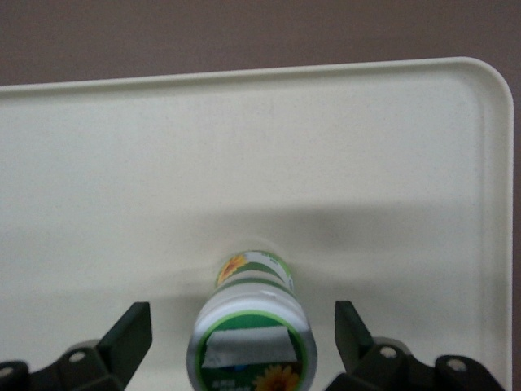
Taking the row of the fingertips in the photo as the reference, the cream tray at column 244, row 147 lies above it.
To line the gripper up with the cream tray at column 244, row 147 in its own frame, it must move 0.078 metres up.
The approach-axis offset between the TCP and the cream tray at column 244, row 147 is 0.060 metres.
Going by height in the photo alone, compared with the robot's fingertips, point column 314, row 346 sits lower.
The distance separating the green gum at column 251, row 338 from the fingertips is 0.033 metres.
